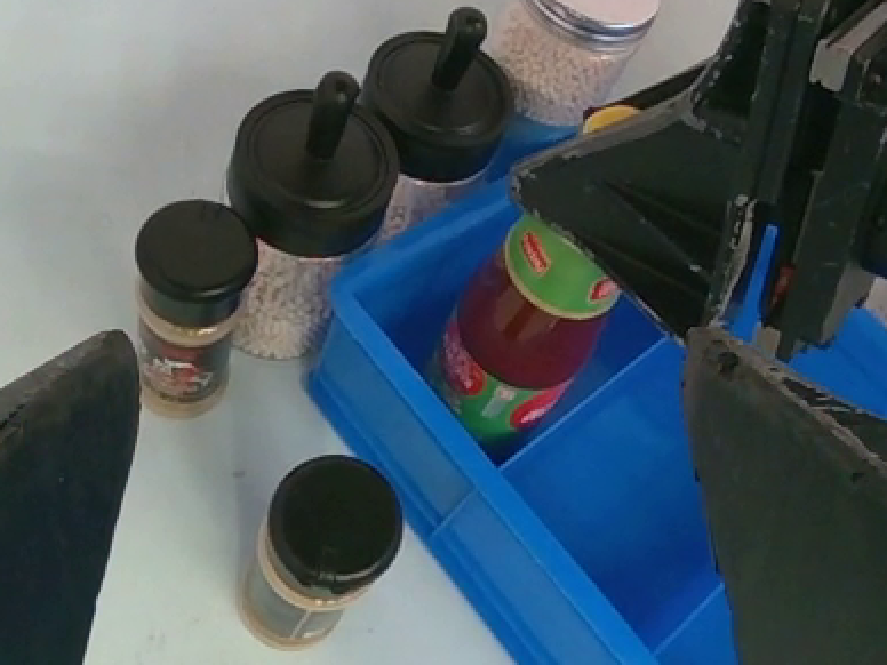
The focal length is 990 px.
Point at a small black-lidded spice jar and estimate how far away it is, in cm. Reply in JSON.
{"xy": [195, 236], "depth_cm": 33.5}
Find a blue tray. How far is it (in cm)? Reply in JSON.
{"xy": [572, 595], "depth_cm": 32.0}
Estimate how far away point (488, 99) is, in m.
0.399
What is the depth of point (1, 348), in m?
0.403
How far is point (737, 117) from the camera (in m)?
0.219
